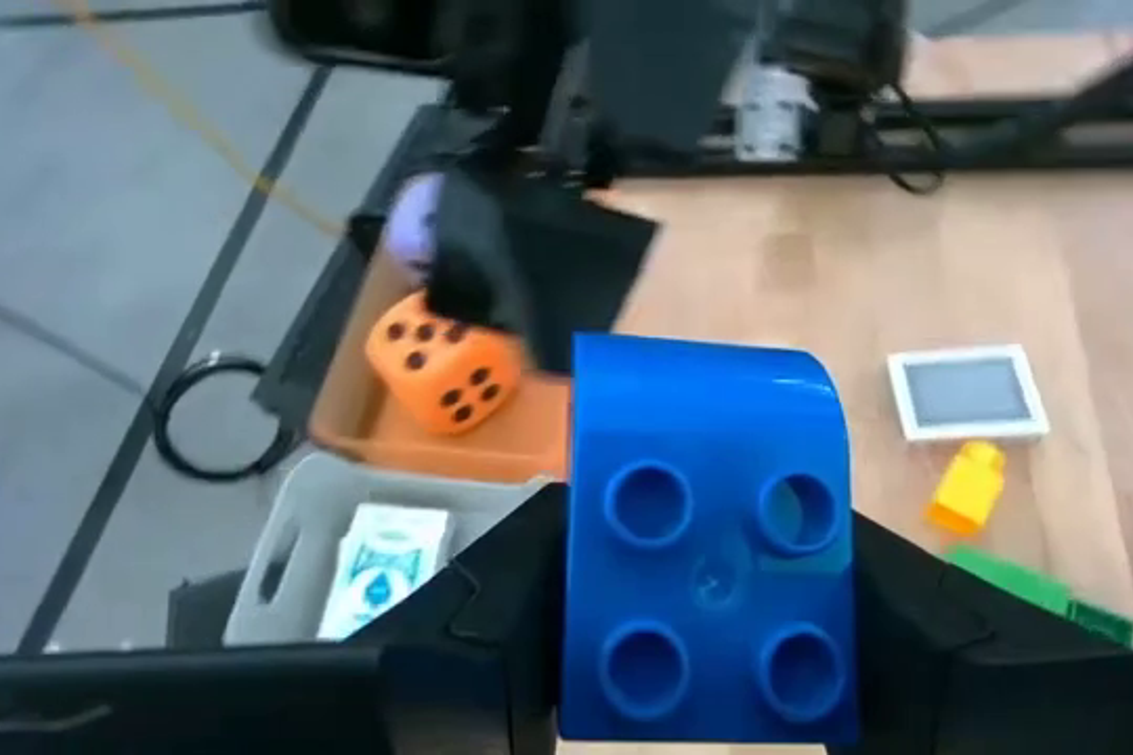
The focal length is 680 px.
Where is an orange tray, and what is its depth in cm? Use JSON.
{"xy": [353, 420], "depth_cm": 51.5}
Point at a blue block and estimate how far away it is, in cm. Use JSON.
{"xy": [708, 550], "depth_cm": 7.5}
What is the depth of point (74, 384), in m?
1.76
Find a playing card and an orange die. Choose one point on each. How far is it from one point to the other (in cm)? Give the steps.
Playing card: pixel (380, 567), depth ≈ 44.5 cm
Orange die: pixel (443, 368), depth ≈ 46.5 cm
Gap across the image ≈ 13.7 cm
Depth gap = 46.5 − 44.5 = 2.0 cm
Distance = √(gap across the image² + depth gap²) = √(13.7² + 2.0²) = 13.8 cm
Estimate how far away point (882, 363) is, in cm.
50.1
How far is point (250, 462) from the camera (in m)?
1.53
